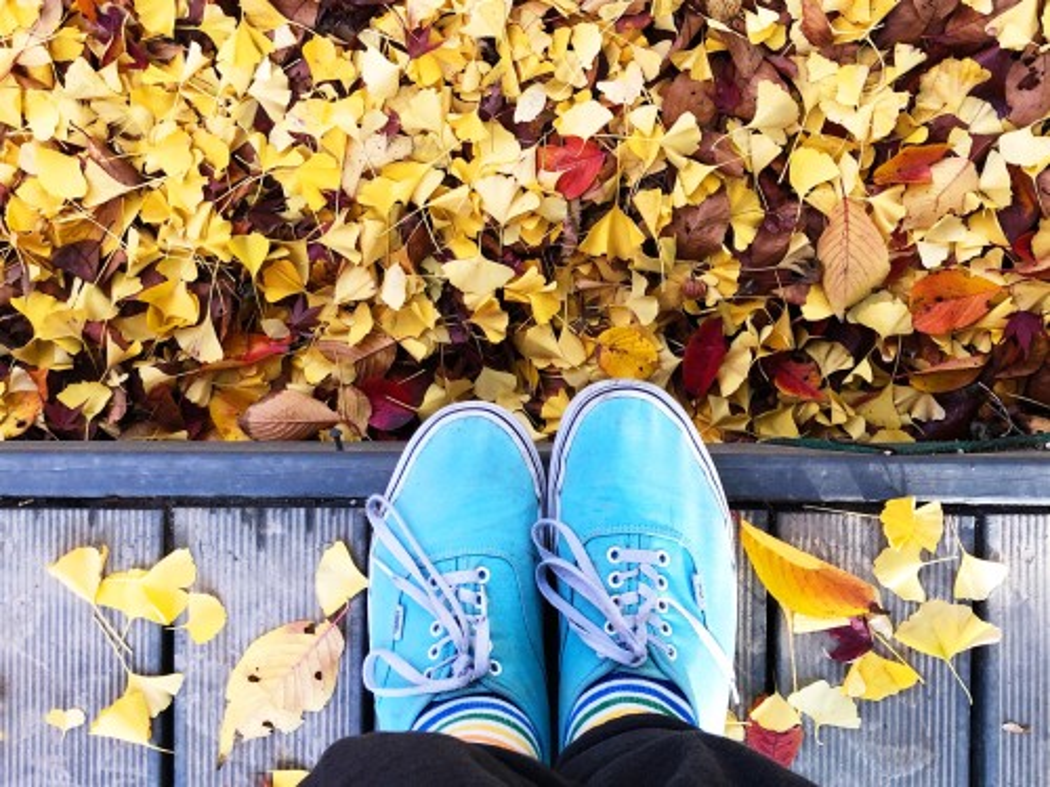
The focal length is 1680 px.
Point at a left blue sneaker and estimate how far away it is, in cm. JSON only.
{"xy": [460, 584], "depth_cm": 96.6}
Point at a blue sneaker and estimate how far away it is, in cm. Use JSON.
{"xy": [639, 561], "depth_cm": 96.7}
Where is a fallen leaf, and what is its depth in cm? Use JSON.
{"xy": [280, 681], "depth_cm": 94.4}
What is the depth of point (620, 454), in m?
0.98
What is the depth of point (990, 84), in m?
0.98
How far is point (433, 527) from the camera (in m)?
0.97
